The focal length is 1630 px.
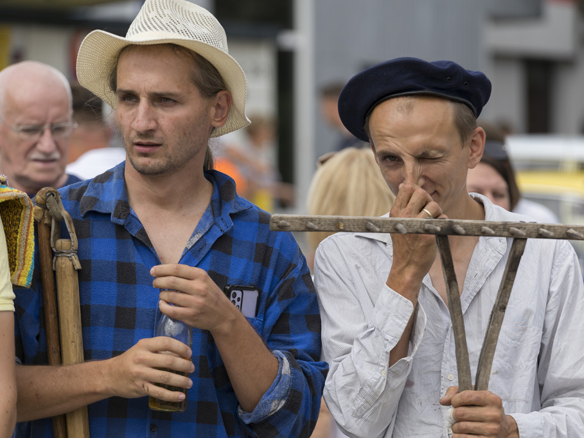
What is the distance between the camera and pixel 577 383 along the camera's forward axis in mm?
4357

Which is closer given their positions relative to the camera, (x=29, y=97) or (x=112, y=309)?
(x=112, y=309)

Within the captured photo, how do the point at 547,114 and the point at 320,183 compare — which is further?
the point at 547,114

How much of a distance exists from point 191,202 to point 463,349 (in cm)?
115

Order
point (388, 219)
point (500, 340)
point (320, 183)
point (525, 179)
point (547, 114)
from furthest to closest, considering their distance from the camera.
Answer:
point (547, 114) > point (525, 179) > point (320, 183) > point (500, 340) > point (388, 219)

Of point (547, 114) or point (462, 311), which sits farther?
point (547, 114)

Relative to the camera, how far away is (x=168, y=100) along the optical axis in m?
4.52

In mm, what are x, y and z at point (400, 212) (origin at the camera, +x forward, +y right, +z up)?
(3999, 266, 17)

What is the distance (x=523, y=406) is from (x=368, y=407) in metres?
0.46

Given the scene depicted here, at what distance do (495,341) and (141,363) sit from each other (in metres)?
0.87

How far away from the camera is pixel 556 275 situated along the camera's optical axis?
14.9 ft

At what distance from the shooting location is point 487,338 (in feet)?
13.1

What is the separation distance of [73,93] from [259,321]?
180 inches

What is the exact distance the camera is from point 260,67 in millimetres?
21861

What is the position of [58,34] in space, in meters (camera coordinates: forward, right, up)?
(19.07, -2.72, 2.16)

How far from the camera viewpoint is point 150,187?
4677mm

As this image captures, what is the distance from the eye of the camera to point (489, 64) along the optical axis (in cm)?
3670

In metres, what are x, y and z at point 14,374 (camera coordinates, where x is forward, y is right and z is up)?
(3.97, -0.67, -0.38)

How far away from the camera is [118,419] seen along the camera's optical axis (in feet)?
14.4

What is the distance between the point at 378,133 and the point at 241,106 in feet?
2.04

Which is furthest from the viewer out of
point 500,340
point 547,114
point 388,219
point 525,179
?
point 547,114

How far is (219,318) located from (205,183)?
3.06 feet

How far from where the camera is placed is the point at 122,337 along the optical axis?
4466 mm
